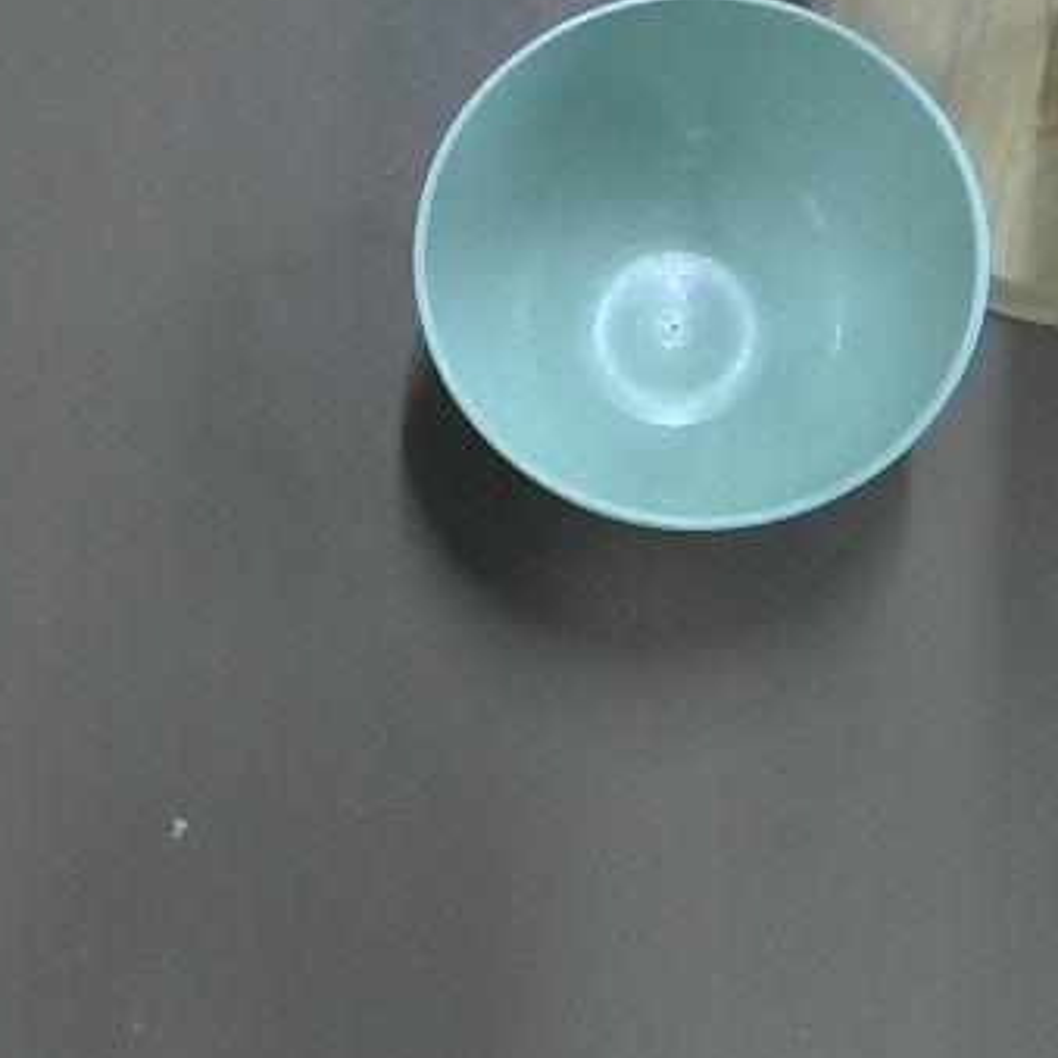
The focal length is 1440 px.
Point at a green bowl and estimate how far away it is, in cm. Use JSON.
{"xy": [700, 254], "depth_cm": 39.0}
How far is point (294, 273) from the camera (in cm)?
40.8
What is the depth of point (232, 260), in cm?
41.0
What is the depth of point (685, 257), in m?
0.391
